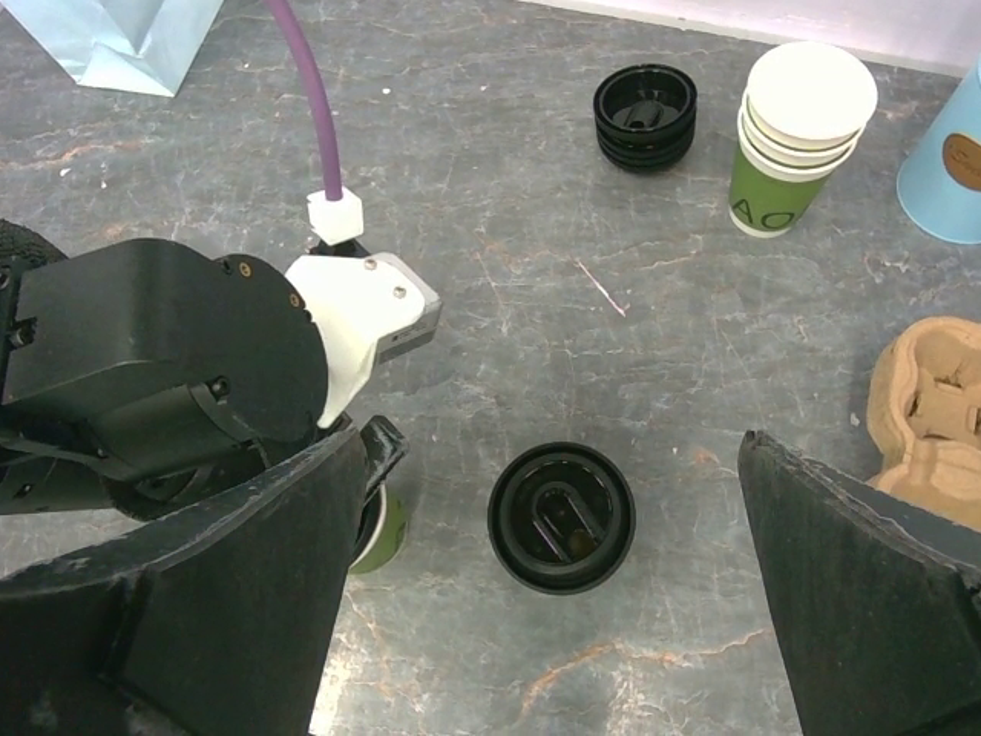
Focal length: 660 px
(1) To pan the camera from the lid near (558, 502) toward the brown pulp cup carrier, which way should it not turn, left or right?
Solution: left
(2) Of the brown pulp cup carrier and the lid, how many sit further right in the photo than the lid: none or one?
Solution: one
